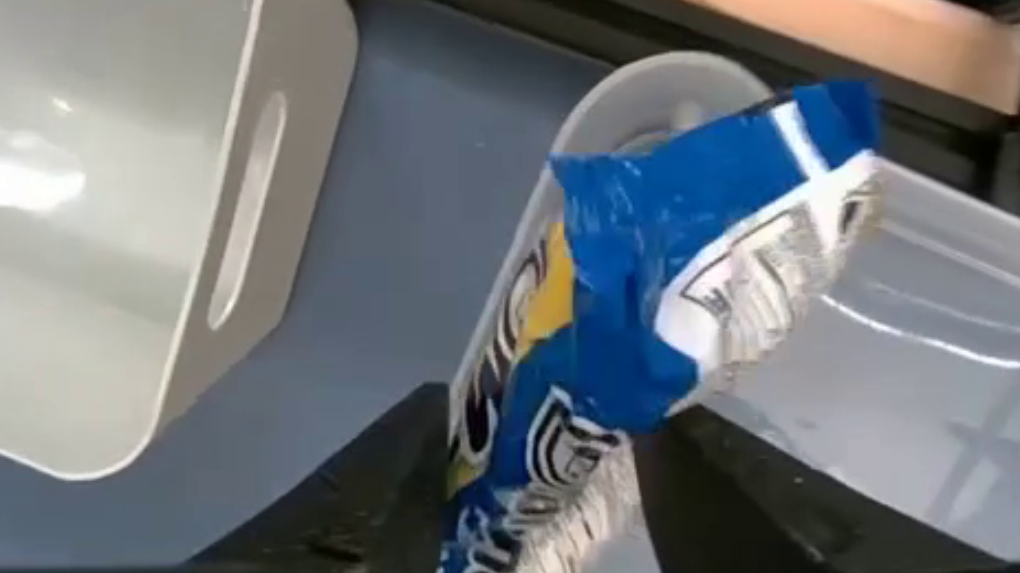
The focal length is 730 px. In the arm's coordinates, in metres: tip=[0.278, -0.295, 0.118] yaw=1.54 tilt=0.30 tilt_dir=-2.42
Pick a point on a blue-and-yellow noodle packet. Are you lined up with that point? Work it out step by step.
Blue-and-yellow noodle packet: pixel (637, 327)
Where the gripper would land: (562, 422)
Gap right in the picture ≈ 0.010 m
Gap up in the picture ≈ 0.019 m
Picture right, in the arm's axes = (cos(yaw), sin(yaw)) = (cos(1.54), sin(1.54)) = (0.031, 1.000)
Picture up, in the arm's axes = (-sin(yaw), cos(yaw)) = (-1.000, 0.031)
Move = gap right × picture right + gap up × picture up = 0.010 × (0.031, 1.000) + 0.019 × (-1.000, 0.031) = (-0.019, 0.011) m
New position = tip + move = (0.278, -0.295) + (-0.019, 0.011) = (0.259, -0.284) m
Distance to move = √((-0.019)² + 0.011²) = 0.022 m
Lined up (within 0.02 m)? 0.022 ≥ 0.02, so no
